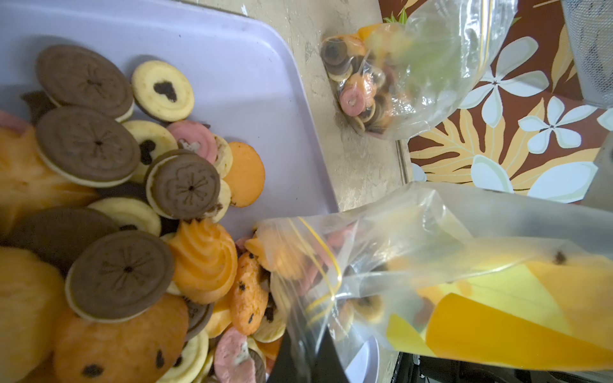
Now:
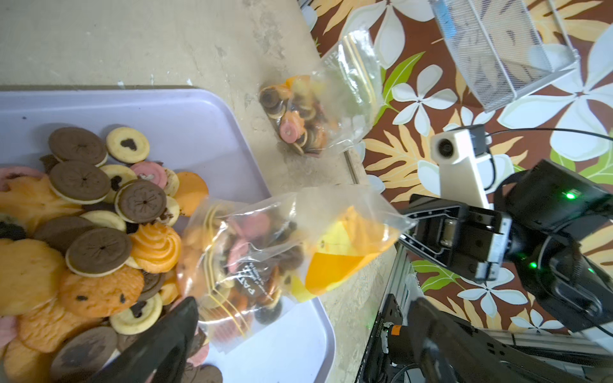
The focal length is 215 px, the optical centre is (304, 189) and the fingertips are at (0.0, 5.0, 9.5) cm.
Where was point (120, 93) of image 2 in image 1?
[156, 4]
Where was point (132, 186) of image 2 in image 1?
[174, 162]
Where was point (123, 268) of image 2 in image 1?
[159, 298]
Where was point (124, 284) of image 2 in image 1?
[161, 329]
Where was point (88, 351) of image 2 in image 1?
out of view
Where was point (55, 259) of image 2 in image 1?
[46, 283]
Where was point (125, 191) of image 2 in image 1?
[163, 170]
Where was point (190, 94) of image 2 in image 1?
[247, 27]
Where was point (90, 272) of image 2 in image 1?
[108, 317]
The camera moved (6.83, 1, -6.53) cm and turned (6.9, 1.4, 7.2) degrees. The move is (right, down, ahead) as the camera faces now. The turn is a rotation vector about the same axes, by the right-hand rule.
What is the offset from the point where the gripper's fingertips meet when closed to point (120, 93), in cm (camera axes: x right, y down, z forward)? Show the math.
Same point in image 1: (156, 4)
Lens distortion: small
Without the rotation = (156, 4) rotated by (-6.9, -1.4, -7.2) degrees = (142, 60)
Shift in y = 60 − 93 = -33 px
Pixels from centre = 60 − 189 = -129 px
Depth = (focal length × move down − pixels from centre × move ahead) / shift = (215 × 1 − (-129) × (-6.53)) / (-33) = (215 − 842.37) / (-33) = -627.37 / (-33) = 19.0 cm
Right of the camera ≈ -16.3 cm
Down from the camera ≈ -7.9 cm
Offset = (right, down, depth) − fingertips = (-16.3, -7.9, 19.0) − (0.0, 5.0, 9.5) = (-16.3, -12.9, 9.5) cm
Is that point where the fingertips would close? no
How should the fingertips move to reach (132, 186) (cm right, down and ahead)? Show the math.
Same point in image 1: (174, 162)
Lens distortion: small
Without the rotation = (174, 162) rotated by (-6.9, -1.4, -7.2) degrees = (166, 205)
Shift in x = 166 − 132 = 34 px
Pixels from centre = 166 − 304 = -138 px
Depth = (focal length × move right − pixels from centre × move ahead) / shift = (215 × 6.83 − (-138) × (-6.53)) / 34 = (1468.45 − 901.14) / 34 = 567.31 / 34 = 16.7 cm
Right of the camera = (x − centre x) × depth / focal length = (132 − 304) × 16.7 / 215 = -13.4 cm
Down from the camera = (y − centre y) × depth / focal length = (186 − 189) × 16.7 / 215 = -0.2 cm
Offset = (right, down, depth) − fingertips = (-13.4, -0.2, 16.7) − (0.0, 5.0, 9.5) = (-13.4, -5.2, 7.2) cm
Is that point where the fingertips would close? no
